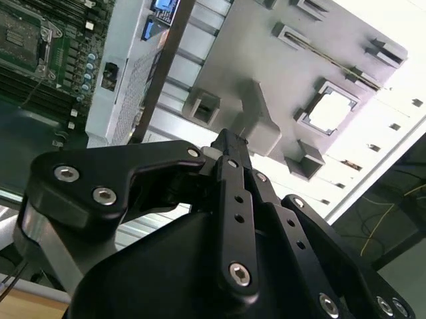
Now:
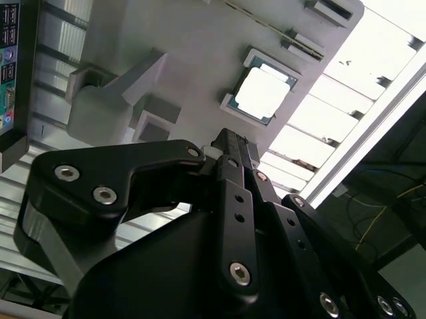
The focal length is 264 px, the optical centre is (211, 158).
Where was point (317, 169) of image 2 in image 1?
[361, 168]
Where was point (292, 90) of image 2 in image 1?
[352, 110]
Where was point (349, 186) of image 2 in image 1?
hidden
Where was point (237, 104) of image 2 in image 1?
[310, 119]
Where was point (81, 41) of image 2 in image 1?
[196, 73]
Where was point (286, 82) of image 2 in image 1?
[348, 104]
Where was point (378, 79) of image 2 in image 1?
[413, 100]
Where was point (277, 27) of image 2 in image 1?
[345, 66]
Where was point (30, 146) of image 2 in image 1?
hidden
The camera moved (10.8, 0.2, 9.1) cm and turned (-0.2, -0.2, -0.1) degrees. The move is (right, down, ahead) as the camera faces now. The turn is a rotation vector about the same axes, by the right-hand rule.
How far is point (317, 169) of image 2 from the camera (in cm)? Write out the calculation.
Match in image 1: (361, 168)
Lens distortion: small
Corrected for the turn = (361, 168) rotated by (0.2, 0.2, 0.1) degrees = (362, 167)
Parallax in x = 362 - 317 = 45 px
Pixels from centre = 362 - 211 = 151 px
Depth = (focal length · move right - pixels from centre · move ahead) / parallax = (264 · 10.8 - 151 · 9.1) / 45 = (2851.2 - 1374.1) / 45 = 1477.1 / 45 = 32.8 cm
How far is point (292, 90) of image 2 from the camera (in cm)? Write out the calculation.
Match in image 1: (352, 110)
Lens distortion: small
Corrected for the turn = (352, 110) rotated by (0.2, 0.2, 0.1) degrees = (353, 109)
Parallax in x = 353 - 292 = 61 px
Pixels from centre = 353 - 211 = 142 px
Depth = (focal length · move right - pixels from centre · move ahead) / parallax = (264 · 10.8 - 142 · 9.1) / 61 = (2851.2 - 1292.2) / 61 = 1559 / 61 = 25.6 cm
